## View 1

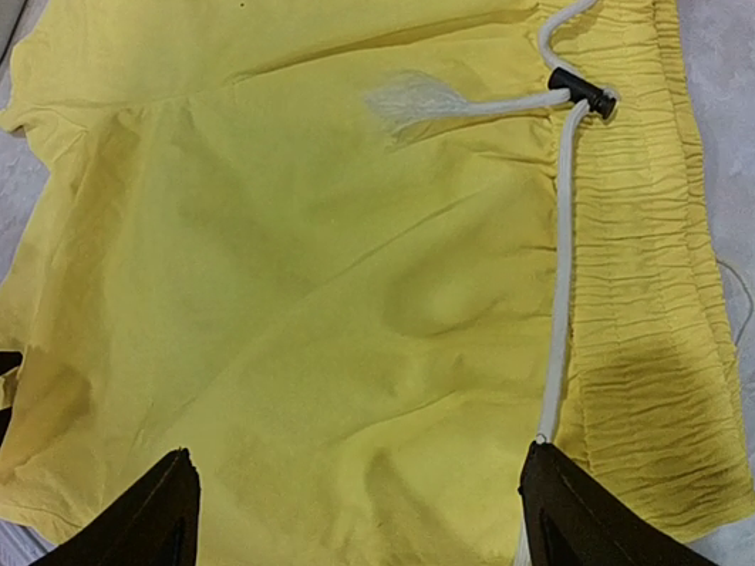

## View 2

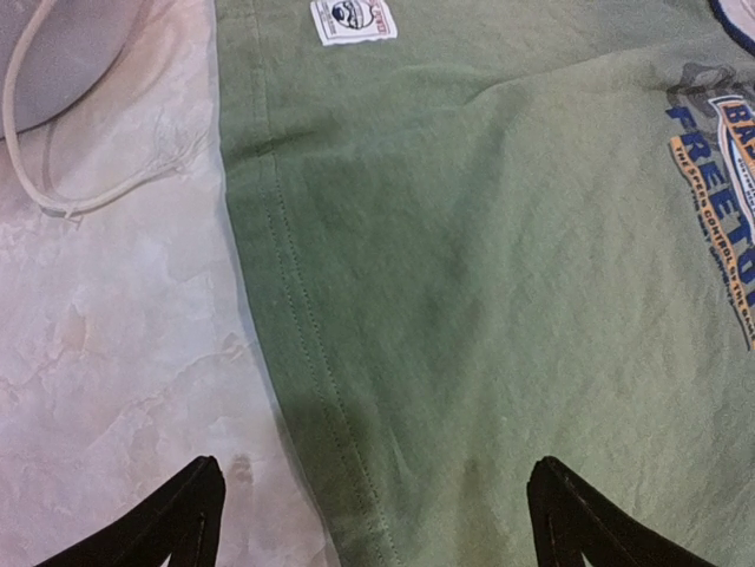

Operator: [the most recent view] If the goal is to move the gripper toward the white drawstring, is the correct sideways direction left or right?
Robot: left
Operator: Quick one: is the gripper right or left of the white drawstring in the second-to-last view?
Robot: left
